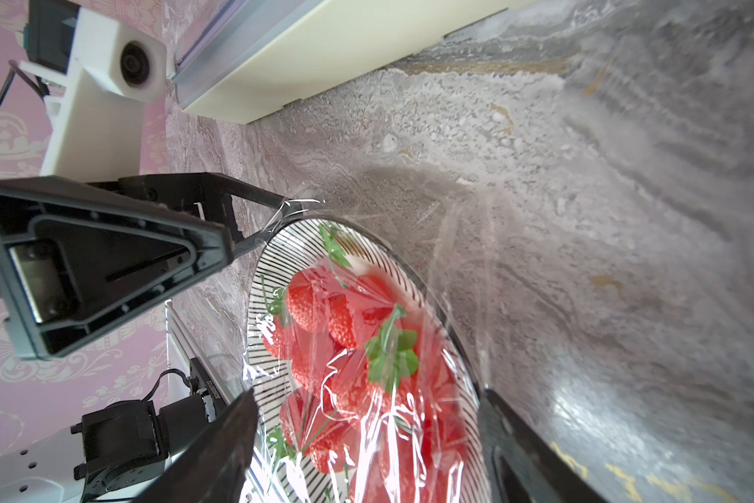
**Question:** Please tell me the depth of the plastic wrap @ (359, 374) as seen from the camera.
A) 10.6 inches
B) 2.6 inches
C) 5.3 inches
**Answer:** C

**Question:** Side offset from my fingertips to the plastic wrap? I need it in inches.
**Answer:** Left by 0.1 inches

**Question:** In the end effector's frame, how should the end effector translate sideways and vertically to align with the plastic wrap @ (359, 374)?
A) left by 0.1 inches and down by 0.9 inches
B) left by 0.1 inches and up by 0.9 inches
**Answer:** A

